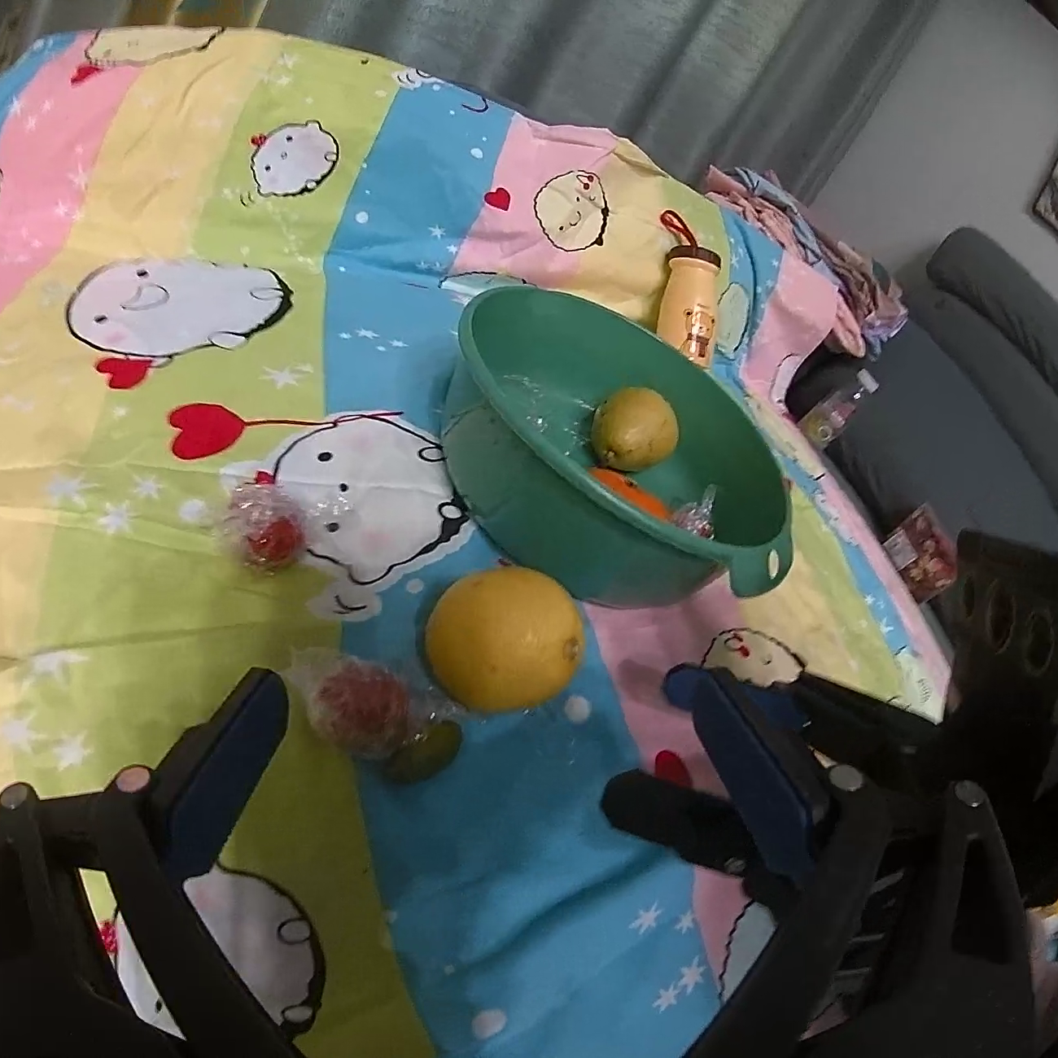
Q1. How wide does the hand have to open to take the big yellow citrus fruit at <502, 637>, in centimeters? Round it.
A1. Around 5 centimeters.

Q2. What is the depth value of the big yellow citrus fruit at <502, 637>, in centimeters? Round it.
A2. Around 16 centimeters.

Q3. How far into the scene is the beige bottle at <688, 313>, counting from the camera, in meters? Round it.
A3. Around 0.48 meters.

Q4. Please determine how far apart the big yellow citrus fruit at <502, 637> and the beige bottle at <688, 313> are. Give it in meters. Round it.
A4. Around 0.47 meters.

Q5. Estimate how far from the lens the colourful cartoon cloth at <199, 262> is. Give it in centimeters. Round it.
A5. Around 30 centimeters.

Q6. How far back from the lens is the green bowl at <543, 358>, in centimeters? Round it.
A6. Around 32 centimeters.

